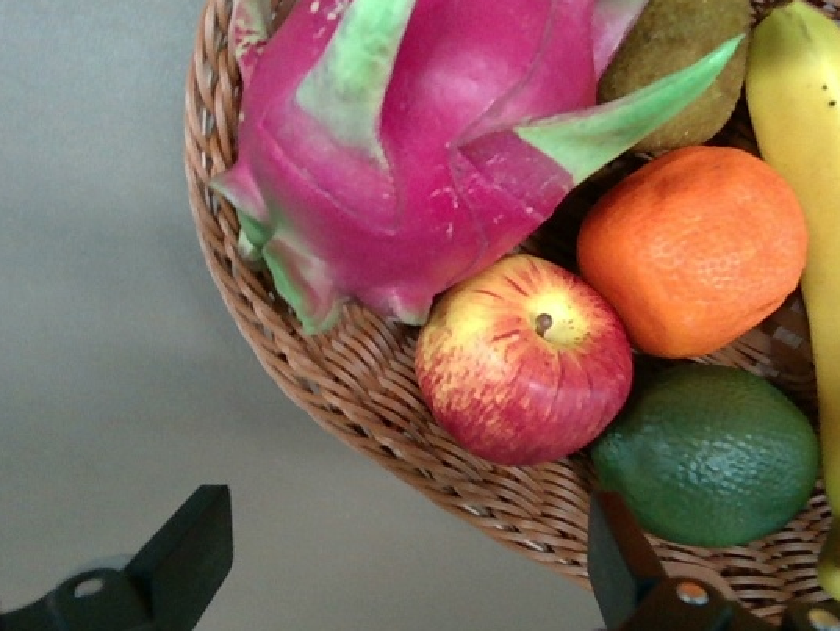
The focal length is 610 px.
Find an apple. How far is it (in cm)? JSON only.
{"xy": [523, 360], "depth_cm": 18.6}
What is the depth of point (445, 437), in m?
0.228
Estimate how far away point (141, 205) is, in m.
0.267
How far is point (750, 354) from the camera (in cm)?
25.7
